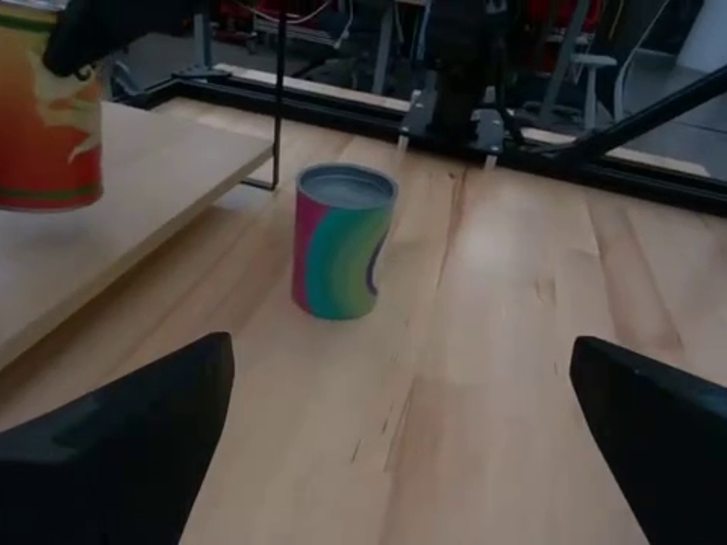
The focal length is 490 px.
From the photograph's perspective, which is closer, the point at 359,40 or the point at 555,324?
the point at 555,324

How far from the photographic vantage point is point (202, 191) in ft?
1.20

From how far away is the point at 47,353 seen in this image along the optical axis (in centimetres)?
27.1

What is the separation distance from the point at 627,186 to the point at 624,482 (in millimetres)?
570

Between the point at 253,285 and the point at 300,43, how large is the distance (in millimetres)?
3342

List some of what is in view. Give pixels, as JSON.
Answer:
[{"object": "shelf board", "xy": [108, 197]}]

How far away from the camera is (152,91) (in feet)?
2.02

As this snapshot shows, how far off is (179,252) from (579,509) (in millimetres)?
308

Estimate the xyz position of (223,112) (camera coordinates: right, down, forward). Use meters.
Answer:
(-0.177, -0.201, 0.620)

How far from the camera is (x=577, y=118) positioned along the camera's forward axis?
2.88 m

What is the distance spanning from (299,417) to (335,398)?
24 mm

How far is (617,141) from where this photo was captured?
0.58 meters

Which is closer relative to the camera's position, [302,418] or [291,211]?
[302,418]

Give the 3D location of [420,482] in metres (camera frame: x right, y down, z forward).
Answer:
(0.027, 0.101, 0.233)

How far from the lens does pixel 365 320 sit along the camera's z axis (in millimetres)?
332

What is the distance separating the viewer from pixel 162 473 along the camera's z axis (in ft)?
0.25

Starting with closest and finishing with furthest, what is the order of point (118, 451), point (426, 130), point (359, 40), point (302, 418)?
point (118, 451)
point (302, 418)
point (426, 130)
point (359, 40)

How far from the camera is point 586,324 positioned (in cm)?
36.0
